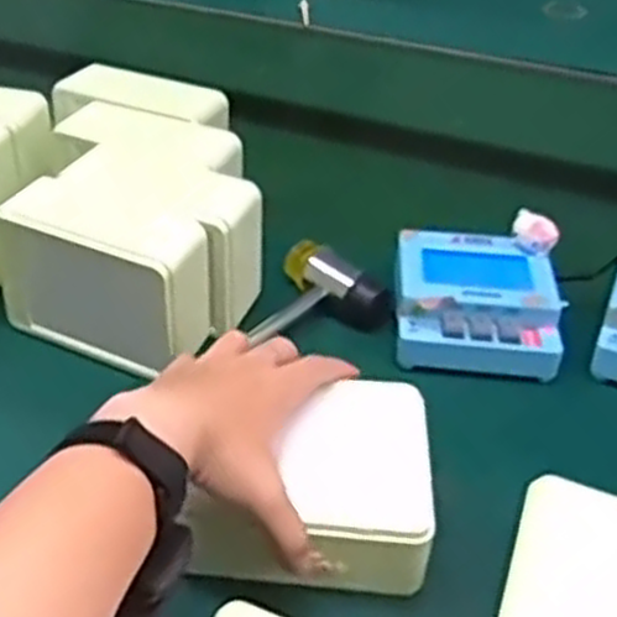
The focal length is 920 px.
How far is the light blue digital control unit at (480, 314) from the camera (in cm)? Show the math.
Edges: (395, 302), (567, 303)
Actual span ≈ 11.7 cm
Apparent span = √((567 - 395)² + (303 - 302)²) = 172 px
Distance = focal length · actual span / apparent span = 920 · 11.7 / 172 = 62.6 cm
